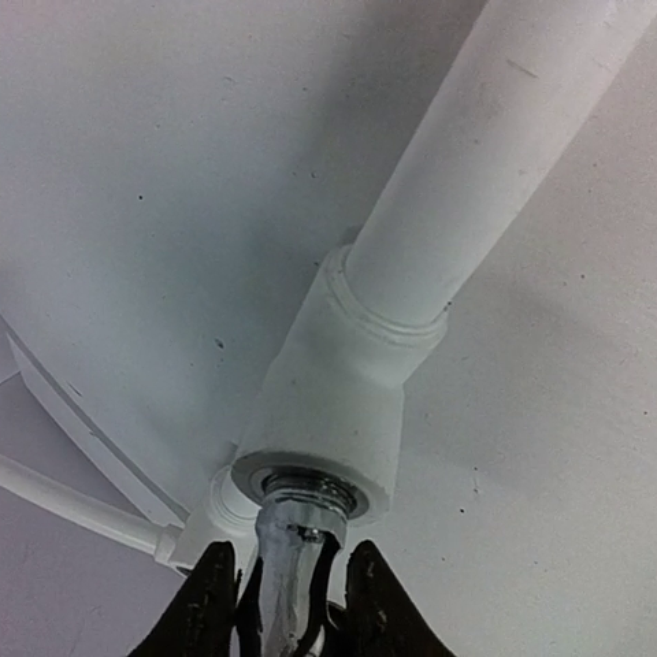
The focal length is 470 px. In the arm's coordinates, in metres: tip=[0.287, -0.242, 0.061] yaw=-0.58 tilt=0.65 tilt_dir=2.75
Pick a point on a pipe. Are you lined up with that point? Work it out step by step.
Pipe: pixel (537, 62)
Going straight down, the gripper lands at: (427, 395)
Gap right in the image ≈ 0.019 m
Gap up in the image ≈ 0.096 m
Image right, in the arm's axes = (cos(yaw), sin(yaw)) = (cos(-0.58), sin(-0.58)) = (0.836, -0.548)
Image up, in the arm's axes = (-sin(yaw), cos(yaw)) = (0.548, 0.836)
Move = gap right * image right + gap up * image up = 0.019 * (0.836, -0.548) + 0.096 * (0.548, 0.836) = (0.068, 0.070) m
Target = tip + move = (0.287, -0.242) + (0.068, 0.070) = (0.355, -0.172) m
Length of the move = sqrt(0.068^2 + 0.070^2) = 0.098 m
Lined up (within 0.02 m)? 0.098 >= 0.02, so no
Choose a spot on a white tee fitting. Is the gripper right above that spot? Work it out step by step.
White tee fitting: pixel (327, 411)
Going straight down, the gripper lands at: (427, 395)
Gap right in the image ≈ -0.005 m
Gap up in the image ≈ 0.028 m, after correcting for the viewing angle (in raw pixels, the point is below the landing spot)
Image right, in the arm's axes = (cos(yaw), sin(yaw)) = (cos(-0.58), sin(-0.58)) = (0.836, -0.548)
Image up, in the arm's axes = (-sin(yaw), cos(yaw)) = (0.548, 0.836)
Move = gap right * image right + gap up * image up = -0.005 * (0.836, -0.548) + 0.028 * (0.548, 0.836) = (0.011, 0.026) m
Target = tip + move = (0.287, -0.242) + (0.011, 0.026) = (0.298, -0.216) m
Length of the move = sqrt(0.011^2 + 0.026^2) = 0.028 m
Lined up (within 0.02 m)? 0.028 >= 0.02, so no
